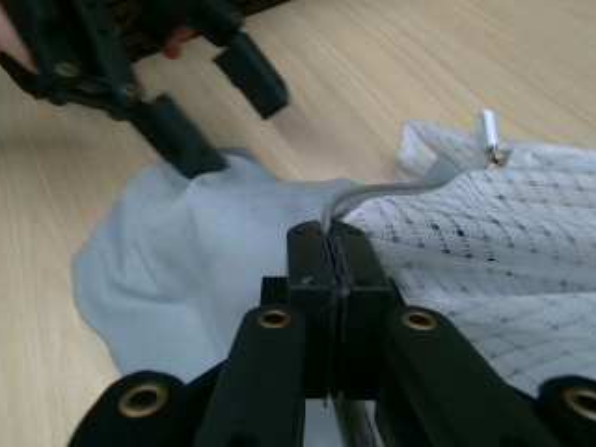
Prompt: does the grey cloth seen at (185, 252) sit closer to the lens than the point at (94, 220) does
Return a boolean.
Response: true

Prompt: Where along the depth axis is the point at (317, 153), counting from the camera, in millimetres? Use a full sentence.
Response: From the lens, the point at (317, 153) is about 264 millimetres away.

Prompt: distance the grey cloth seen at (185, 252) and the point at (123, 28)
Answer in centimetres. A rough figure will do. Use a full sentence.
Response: The distance from the grey cloth seen at (185, 252) to the point at (123, 28) is 20 centimetres.

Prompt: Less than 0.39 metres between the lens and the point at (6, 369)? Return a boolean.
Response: true

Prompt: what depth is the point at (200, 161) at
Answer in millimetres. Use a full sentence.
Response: The z-distance from the camera to the point at (200, 161) is 171 millimetres.

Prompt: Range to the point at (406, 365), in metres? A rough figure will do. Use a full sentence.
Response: Looking through the camera, the point at (406, 365) is about 0.06 metres away.

